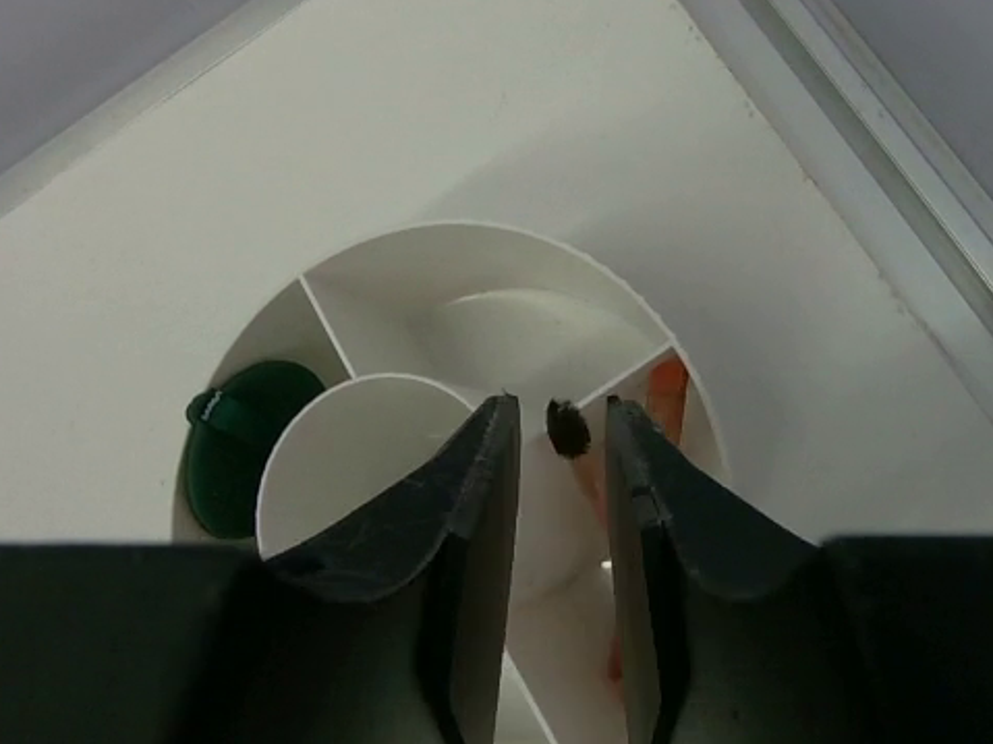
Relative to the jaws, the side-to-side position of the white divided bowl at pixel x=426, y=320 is 5 cm to the left.
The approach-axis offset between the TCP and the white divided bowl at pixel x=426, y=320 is 9 cm.
